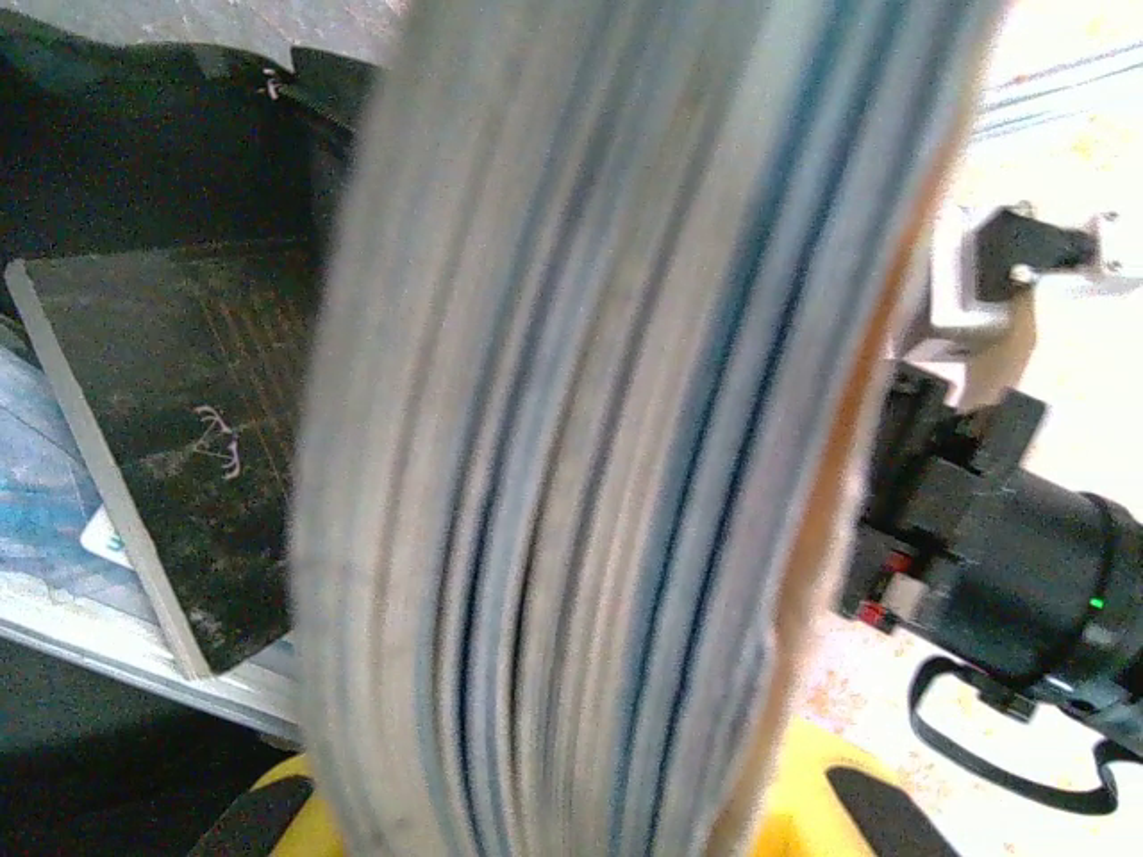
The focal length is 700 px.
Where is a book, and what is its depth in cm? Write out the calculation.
Position in the image: (168, 349)
Edges: (158, 251), (195, 676)
Span in the image = sqrt((195 - 158)^2 + (676 - 251)^2) = 427 px
Physical span ≈ 15.0 cm
Distance from the camera = focal length * physical span / span in the image = 700 * 15.0 / 427 = 24.6 cm
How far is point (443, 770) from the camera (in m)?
0.064
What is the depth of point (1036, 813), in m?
0.572
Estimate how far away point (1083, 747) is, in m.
0.566
